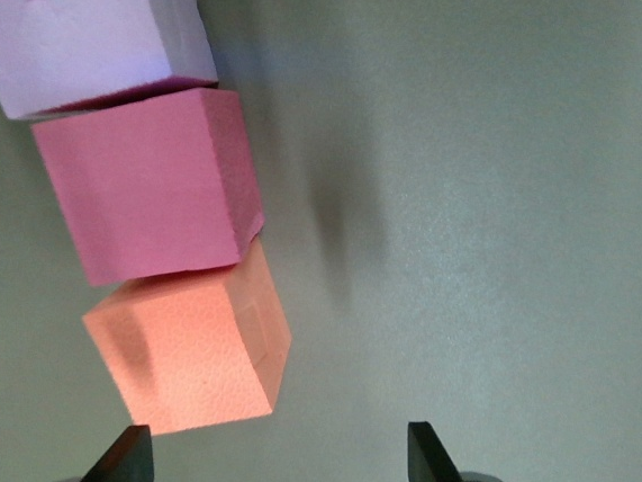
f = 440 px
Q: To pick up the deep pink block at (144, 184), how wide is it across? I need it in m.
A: Probably around 0.076 m.
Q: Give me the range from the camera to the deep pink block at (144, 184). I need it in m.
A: 0.145 m.
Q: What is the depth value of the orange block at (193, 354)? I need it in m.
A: The depth is 0.162 m.
